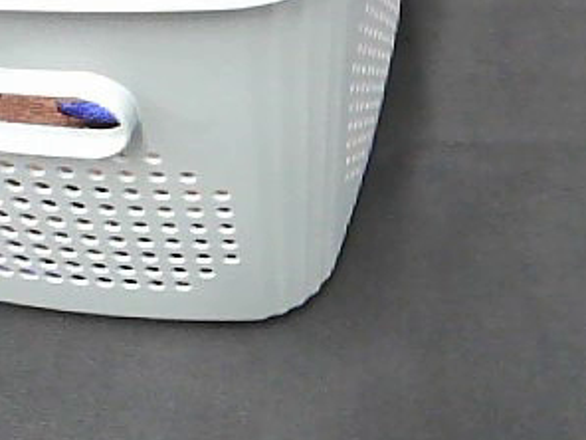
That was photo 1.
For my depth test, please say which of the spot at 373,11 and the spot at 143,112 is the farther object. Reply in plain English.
Comparing the spot at 143,112 and the spot at 373,11, the more distant object is the spot at 373,11.
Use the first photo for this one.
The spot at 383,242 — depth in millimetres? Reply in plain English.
Relative to the camera, the spot at 383,242 sits at a depth of 437 mm.
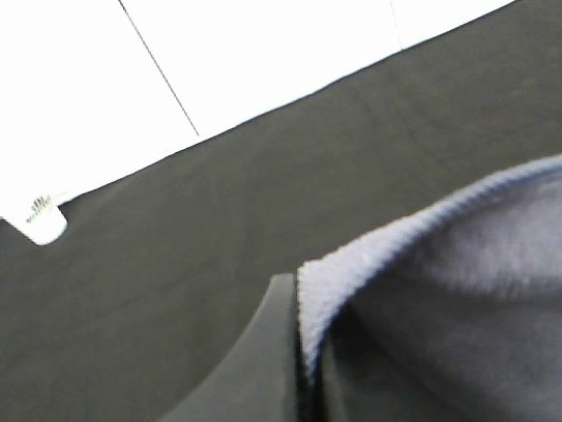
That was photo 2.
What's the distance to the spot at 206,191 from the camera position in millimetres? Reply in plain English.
The range from the camera to the spot at 206,191 is 707 mm.
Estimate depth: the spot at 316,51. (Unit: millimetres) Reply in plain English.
From the viewpoint of this photo, the spot at 316,51 is 731 mm away.
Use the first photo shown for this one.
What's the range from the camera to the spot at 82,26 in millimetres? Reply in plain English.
The spot at 82,26 sits 262 mm from the camera.
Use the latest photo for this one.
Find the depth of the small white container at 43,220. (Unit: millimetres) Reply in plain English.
The picture puts the small white container at 43,220 at a depth of 765 mm.
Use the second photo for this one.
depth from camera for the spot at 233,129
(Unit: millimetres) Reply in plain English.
The spot at 233,129 lies at roughly 795 mm from the camera.
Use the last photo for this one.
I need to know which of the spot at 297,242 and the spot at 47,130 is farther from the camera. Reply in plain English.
Of the spot at 297,242 and the spot at 47,130, the camera is farther from the spot at 47,130.
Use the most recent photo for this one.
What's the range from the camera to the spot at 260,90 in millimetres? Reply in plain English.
By my estimate, the spot at 260,90 is 756 mm from the camera.
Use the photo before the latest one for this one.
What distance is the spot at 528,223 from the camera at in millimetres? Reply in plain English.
The distance between the camera and the spot at 528,223 comes out to 441 mm.
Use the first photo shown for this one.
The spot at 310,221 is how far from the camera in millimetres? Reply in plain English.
The spot at 310,221 appears at a camera distance of 365 mm.
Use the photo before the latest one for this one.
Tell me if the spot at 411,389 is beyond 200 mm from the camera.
yep
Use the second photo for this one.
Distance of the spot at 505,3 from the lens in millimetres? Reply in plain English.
The spot at 505,3 lies at roughly 742 mm from the camera.
